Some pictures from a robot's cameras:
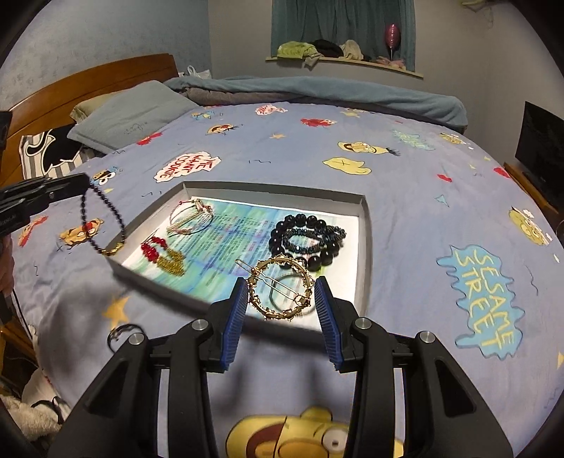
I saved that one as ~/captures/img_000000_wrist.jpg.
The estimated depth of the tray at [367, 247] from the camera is 8.0 in.
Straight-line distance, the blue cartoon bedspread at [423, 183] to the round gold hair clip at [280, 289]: 13.7 in.
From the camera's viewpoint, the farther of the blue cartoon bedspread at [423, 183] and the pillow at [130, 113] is the pillow.
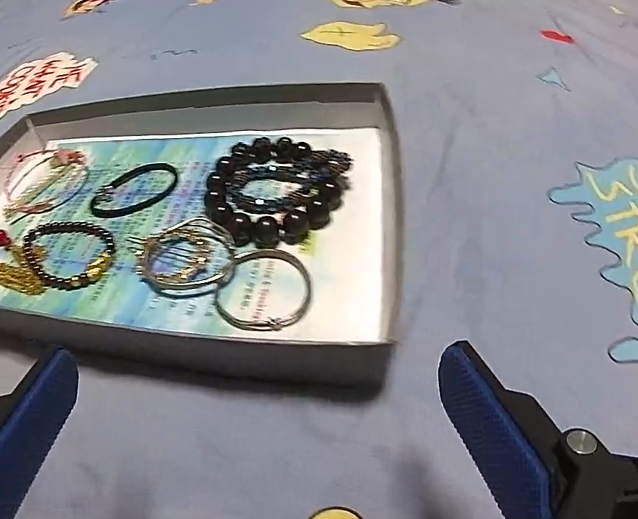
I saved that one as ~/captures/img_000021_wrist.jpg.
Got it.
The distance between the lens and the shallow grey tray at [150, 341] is 6.5 in.
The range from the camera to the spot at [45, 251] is 9.5 in.
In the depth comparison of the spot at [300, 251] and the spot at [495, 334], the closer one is the spot at [495, 334].
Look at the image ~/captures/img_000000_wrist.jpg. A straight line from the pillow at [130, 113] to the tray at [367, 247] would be 44.7 in long.
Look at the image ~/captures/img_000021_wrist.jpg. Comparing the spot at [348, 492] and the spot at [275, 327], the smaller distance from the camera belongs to the spot at [348, 492].
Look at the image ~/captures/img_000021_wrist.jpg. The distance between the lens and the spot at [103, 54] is 17.6 in.
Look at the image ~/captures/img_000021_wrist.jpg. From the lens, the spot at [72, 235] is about 9.8 in away.
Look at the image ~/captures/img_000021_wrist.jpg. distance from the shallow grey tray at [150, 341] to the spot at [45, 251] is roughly 5.2 in
